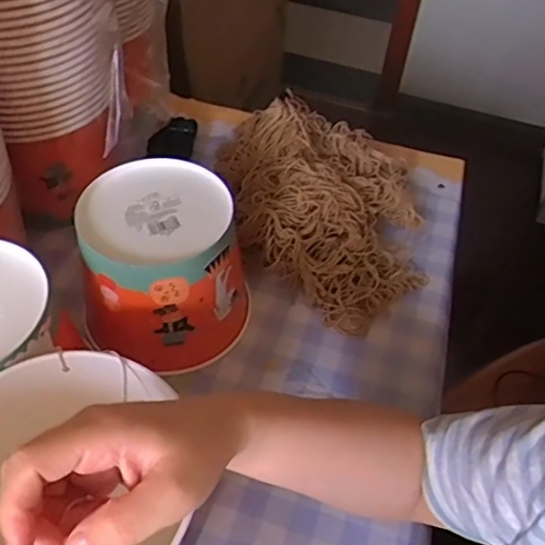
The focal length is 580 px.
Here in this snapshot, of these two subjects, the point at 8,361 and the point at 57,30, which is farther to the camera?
the point at 57,30

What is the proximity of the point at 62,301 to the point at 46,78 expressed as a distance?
0.727 feet

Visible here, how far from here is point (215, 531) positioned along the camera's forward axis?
1.497ft

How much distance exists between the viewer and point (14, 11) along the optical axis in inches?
17.98

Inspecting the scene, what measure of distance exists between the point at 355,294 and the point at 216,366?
0.157 meters

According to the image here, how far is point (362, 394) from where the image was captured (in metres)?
0.544

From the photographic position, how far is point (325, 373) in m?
0.553

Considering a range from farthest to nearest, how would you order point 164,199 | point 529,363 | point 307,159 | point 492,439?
point 529,363 → point 307,159 → point 164,199 → point 492,439

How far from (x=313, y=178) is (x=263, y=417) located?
1.213ft

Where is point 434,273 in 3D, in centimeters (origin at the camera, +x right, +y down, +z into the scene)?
(18.1, 0.1, 65.6)

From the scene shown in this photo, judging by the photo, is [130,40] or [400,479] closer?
[400,479]

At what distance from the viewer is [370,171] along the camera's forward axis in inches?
27.44

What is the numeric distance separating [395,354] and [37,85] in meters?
0.411

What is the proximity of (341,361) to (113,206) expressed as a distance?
25.3 cm

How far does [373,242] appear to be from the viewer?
63.3 cm

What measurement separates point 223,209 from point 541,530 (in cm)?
31.9

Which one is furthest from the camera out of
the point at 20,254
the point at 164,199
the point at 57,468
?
the point at 164,199

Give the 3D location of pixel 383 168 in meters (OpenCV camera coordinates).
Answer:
(0.133, -0.125, 0.697)

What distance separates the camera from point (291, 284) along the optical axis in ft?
2.029

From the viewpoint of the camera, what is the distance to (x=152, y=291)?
1.538 feet

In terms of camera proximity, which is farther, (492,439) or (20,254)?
(20,254)

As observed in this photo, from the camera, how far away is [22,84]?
49.9cm

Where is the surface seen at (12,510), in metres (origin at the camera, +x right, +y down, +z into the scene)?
(-0.103, 0.094, 0.233)
